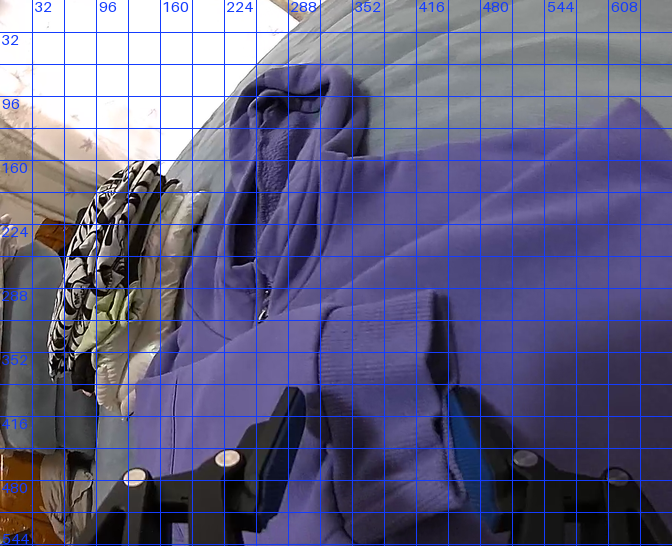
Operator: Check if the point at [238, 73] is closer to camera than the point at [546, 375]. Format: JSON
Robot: {"value": false}
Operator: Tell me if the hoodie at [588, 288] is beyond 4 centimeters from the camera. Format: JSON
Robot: {"value": true}
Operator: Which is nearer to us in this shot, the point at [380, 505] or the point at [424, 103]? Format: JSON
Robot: {"value": "point at [380, 505]"}
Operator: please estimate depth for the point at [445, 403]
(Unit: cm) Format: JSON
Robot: {"value_cm": 10.7}
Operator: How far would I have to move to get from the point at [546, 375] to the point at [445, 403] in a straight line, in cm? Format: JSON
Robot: {"value_cm": 3.8}
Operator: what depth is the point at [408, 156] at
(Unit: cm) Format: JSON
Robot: {"value_cm": 19.0}
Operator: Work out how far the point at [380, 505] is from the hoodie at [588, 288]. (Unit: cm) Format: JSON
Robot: {"value_cm": 11.0}
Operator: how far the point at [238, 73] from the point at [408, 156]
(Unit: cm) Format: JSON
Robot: {"value_cm": 109.3}
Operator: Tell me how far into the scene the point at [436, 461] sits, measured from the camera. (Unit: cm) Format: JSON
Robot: {"value_cm": 9.9}
